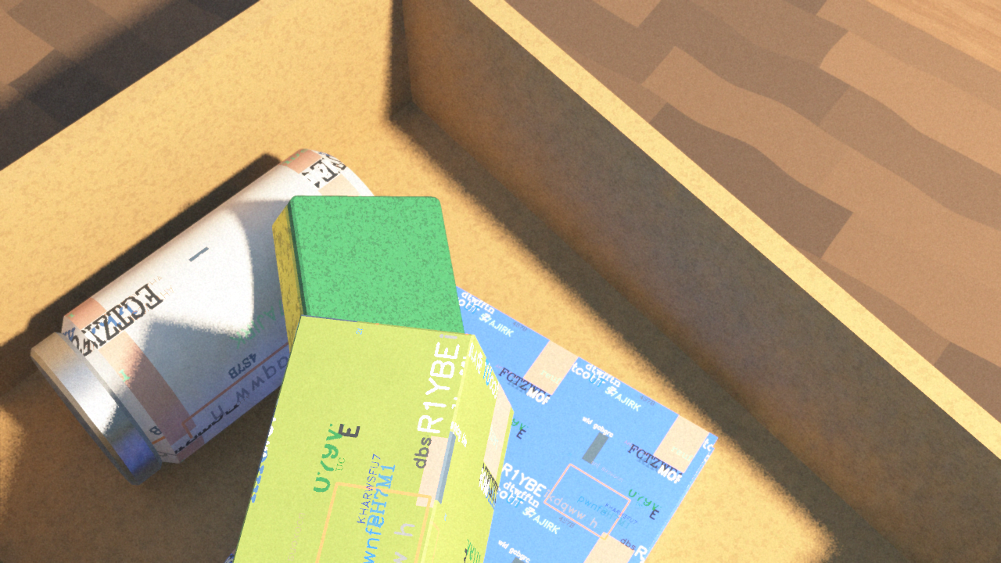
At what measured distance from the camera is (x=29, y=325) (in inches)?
23.26

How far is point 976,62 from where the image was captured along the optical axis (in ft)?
2.300

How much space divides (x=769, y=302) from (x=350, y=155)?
0.779 feet

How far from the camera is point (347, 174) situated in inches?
22.77

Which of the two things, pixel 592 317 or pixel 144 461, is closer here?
pixel 144 461

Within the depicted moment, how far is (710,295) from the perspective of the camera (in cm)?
56.3

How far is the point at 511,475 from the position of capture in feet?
1.896

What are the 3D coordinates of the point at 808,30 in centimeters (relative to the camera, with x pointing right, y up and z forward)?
(15.8, 12.9, 71.2)

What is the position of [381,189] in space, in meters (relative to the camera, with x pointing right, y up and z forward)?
(-0.057, 0.044, 0.663)

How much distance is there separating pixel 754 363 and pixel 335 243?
180mm

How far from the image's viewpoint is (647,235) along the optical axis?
0.575 meters

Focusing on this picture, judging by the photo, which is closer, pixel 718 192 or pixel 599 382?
pixel 718 192

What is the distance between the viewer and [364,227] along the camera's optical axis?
1.769 ft

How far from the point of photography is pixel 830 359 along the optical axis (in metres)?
0.518

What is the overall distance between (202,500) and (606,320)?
19.5 centimetres

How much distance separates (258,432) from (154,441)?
0.063 meters
